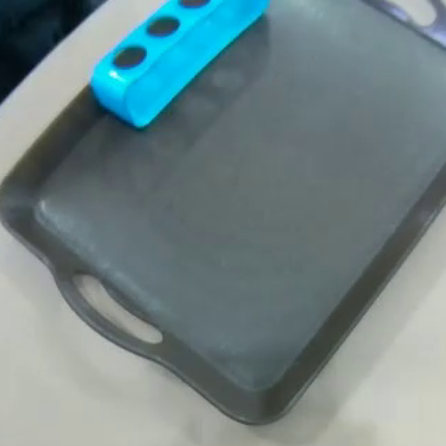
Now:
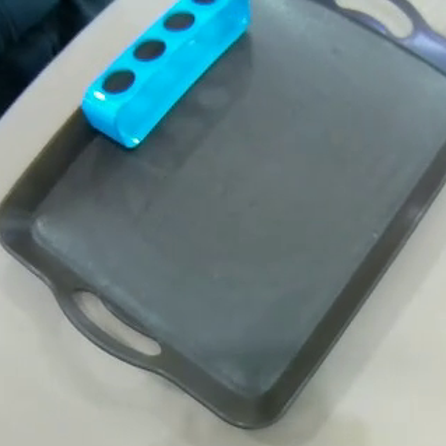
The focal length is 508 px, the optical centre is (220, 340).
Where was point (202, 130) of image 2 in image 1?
[214, 112]
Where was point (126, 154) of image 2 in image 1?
[135, 134]
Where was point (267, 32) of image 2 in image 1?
[286, 15]
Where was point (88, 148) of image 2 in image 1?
[96, 127]
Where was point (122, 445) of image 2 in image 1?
[118, 437]
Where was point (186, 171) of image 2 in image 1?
[196, 153]
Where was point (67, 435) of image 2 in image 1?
[62, 424]
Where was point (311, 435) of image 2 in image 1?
[317, 434]
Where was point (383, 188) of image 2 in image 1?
[402, 178]
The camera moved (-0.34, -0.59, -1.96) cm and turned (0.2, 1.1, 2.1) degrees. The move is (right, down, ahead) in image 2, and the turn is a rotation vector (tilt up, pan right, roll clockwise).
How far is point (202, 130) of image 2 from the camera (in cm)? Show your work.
Match in image 1: (214, 112)
Lens distortion: too large to triangulate
Depth ≈ 40.7 cm
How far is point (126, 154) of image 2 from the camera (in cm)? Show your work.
Match in image 1: (135, 134)
Lens distortion: too large to triangulate
Depth ≈ 41.1 cm
